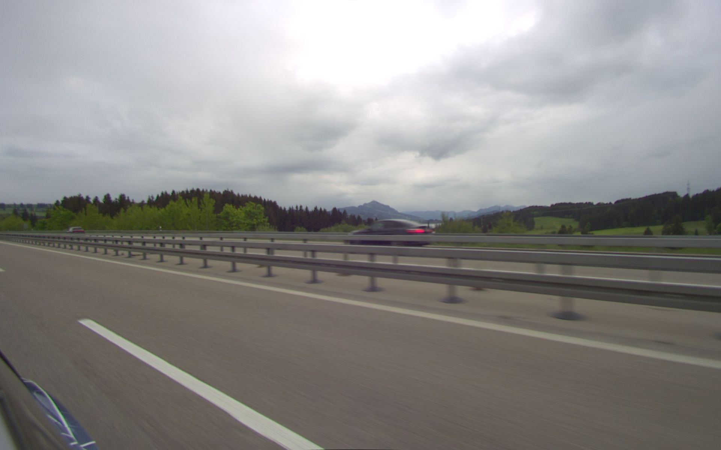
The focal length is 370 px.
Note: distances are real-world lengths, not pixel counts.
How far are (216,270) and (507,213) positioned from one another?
22898 mm

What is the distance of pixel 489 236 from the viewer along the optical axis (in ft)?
29.5

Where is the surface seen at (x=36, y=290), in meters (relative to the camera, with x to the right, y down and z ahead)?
(-7.74, 1.58, 9.10)

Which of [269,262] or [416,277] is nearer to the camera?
[416,277]

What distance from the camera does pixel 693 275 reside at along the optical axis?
8.67 m

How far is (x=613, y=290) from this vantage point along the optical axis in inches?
208

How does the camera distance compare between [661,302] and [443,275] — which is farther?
[443,275]

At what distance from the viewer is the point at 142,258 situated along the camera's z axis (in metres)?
17.7

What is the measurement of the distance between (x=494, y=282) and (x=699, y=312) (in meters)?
2.98

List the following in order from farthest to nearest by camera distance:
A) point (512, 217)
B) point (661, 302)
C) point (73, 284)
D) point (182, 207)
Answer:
1. point (182, 207)
2. point (512, 217)
3. point (73, 284)
4. point (661, 302)

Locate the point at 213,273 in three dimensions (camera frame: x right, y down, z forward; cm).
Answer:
(-463, 156, 1222)

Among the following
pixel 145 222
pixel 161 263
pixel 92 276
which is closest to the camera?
pixel 92 276

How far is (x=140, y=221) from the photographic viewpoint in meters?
72.3

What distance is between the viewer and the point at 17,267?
1495 cm

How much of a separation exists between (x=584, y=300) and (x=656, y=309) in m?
1.02

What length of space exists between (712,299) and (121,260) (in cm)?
1990

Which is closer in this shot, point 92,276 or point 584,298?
point 584,298

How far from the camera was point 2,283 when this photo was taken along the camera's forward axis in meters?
10.5

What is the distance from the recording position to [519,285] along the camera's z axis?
6.13 meters

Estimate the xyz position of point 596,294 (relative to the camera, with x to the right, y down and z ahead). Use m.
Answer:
(3.49, 0.99, 5.41)

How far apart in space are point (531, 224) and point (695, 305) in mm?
25659

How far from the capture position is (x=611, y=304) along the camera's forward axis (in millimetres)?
6318

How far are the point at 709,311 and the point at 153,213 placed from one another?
74.9 metres
